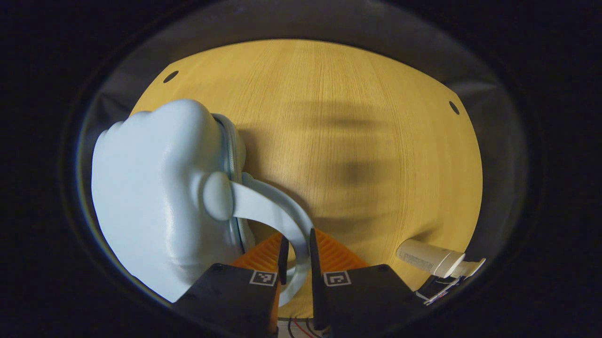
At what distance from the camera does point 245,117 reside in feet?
0.611

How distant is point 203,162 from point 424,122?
32.3 cm

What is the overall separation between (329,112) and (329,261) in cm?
19.2

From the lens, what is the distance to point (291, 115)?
187 millimetres

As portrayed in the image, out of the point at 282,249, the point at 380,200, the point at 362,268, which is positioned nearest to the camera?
the point at 362,268

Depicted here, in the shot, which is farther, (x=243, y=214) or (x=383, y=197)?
(x=383, y=197)

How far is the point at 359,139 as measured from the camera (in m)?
0.183

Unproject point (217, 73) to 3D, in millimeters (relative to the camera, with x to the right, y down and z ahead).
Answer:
(-167, -223, 205)

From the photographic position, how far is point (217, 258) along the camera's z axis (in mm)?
83

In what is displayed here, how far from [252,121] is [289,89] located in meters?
0.079

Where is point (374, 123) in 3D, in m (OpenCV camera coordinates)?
(0.105, -0.078, 0.186)

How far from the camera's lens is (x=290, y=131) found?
0.603ft

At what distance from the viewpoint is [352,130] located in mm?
184

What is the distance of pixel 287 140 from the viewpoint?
0.598 ft

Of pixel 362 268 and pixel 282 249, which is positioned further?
pixel 282 249

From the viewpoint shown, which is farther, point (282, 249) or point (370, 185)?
point (370, 185)

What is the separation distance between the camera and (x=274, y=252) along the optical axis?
0.093m

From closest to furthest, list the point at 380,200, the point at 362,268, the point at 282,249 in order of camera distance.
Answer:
the point at 362,268, the point at 282,249, the point at 380,200

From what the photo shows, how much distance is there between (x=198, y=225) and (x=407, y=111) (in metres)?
0.315

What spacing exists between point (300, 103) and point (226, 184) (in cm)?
16.1

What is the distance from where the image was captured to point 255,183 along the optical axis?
0.464 feet

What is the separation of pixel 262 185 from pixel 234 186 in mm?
44

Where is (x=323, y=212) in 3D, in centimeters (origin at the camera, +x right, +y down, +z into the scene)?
(2.7, 5.6, 17.1)
